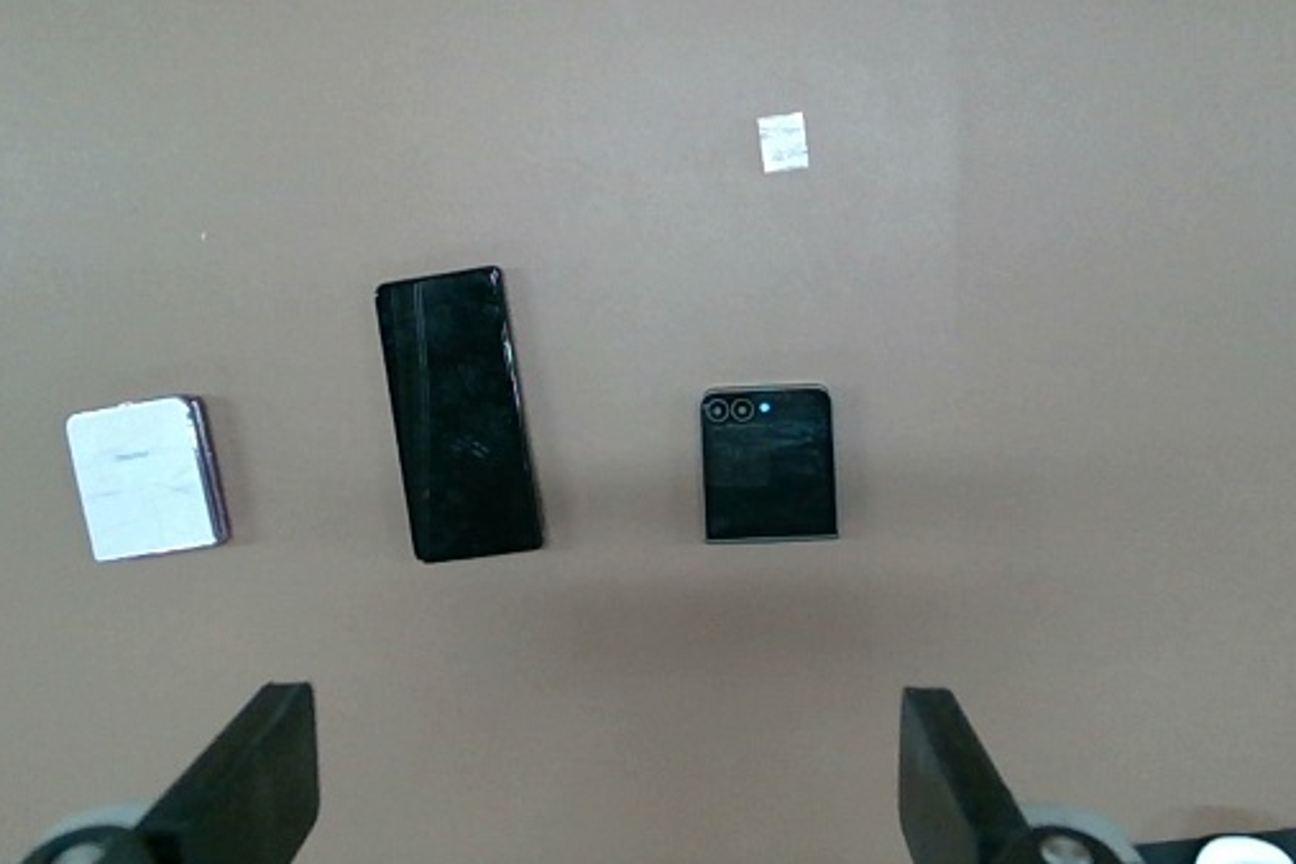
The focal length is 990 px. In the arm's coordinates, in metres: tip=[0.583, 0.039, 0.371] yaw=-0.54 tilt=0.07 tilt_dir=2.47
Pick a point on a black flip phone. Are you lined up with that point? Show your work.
Black flip phone: at (446, 323)
Where the gripper would land: (704, 396)
Offset right in the image ≈ -0.141 m
Offset up in the image ≈ 0.040 m
Image right, in the arm's axes = (cos(yaw), sin(yaw)) = (cos(-0.54), sin(-0.54)) = (0.858, -0.514)
Image up, in the arm's axes = (-sin(yaw), cos(yaw)) = (0.514, 0.858)
Move = offset right * image right + offset up * image up = -0.141 * (0.858, -0.514) + 0.040 * (0.514, 0.858) = (-0.100, 0.107) m
New position = tip + move = (0.583, 0.039) + (-0.100, 0.107) = (0.483, 0.146) m
Distance to move = sqrt((-0.100)^2 + 0.107^2) = 0.146 m
Lined up (within 0.02 m)? 0.146 >= 0.02, so no
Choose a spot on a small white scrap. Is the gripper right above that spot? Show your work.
Small white scrap: at (780, 131)
Where the gripper would land: (704, 396)
Offset right in the image ≈ 0.043 m
Offset up in the image ≈ 0.141 m
Image right, in the arm's axes = (cos(yaw), sin(yaw)) = (cos(-0.54), sin(-0.54)) = (0.858, -0.514)
Image up, in the arm's axes = (-sin(yaw), cos(yaw)) = (0.514, 0.858)
Move = offset right * image right + offset up * image up = 0.043 * (0.858, -0.514) + 0.141 * (0.514, 0.858) = (0.109, 0.099) m
New position = tip + move = (0.583, 0.039) + (0.109, 0.099) = (0.692, 0.138) m
Distance to move = sqrt(0.109^2 + 0.099^2) = 0.147 m
Lined up (within 0.02 m)? 0.147 >= 0.02, so no
